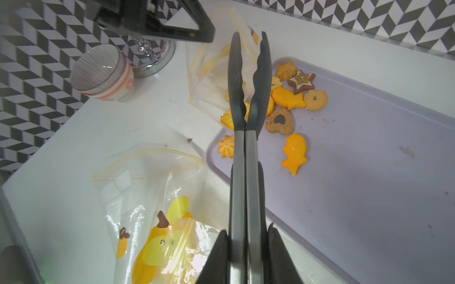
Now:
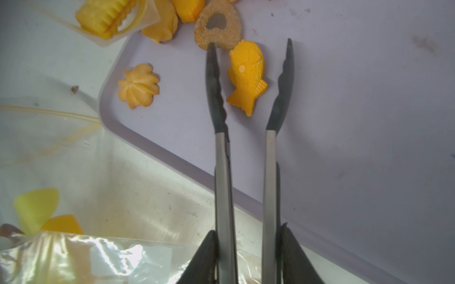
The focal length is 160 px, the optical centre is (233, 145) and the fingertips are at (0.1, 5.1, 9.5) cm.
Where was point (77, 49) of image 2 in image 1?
[195, 118]
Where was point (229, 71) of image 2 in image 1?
[285, 148]
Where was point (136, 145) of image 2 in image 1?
[224, 180]
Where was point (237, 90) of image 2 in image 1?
[288, 159]
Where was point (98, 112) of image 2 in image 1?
[205, 157]
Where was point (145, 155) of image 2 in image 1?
[228, 187]
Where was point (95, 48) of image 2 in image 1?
[207, 120]
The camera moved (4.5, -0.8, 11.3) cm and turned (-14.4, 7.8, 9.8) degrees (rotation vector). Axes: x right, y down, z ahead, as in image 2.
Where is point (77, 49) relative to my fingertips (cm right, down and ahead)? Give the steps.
In image 1: (195, 118)
Lens distortion: small
Without the rotation = (195, 118) rotated by (14.4, -7.8, -9.8) degrees = (159, 82)
Disparity in x = 159 - 77 = 82 px
Pixels from centre = 159 - 233 = -74 px
Depth = (focal length * move right - pixels from centre * move ahead) / disparity = (160 * 4.5 - (-74) * 11.3) / 82 = (720 - (-836.2)) / 82 = 1556.2 / 82 = 19.0 cm
Right of the camera ~ -18.7 cm
Down from the camera ~ -10.8 cm
Offset = (right, down, depth) - fingertips = (-18.7, -10.8, 19.0) - (0.1, 5.1, 9.5) = (-18.8, -15.9, 9.5) cm
If I closed now, would that point be between the fingertips? no
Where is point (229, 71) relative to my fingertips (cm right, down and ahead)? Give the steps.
In image 1: (285, 148)
Lens distortion: small, but non-square pixels can throw off triangulation
Depth ~ 15.2 cm
Right of the camera ~ -0.4 cm
Down from the camera ~ -6.6 cm
Offset = (right, down, depth) - fingertips = (-0.4, -6.6, 15.2) - (0.1, 5.1, 9.5) = (-0.5, -11.7, 5.7) cm
If I closed now, would that point be between the fingertips? no
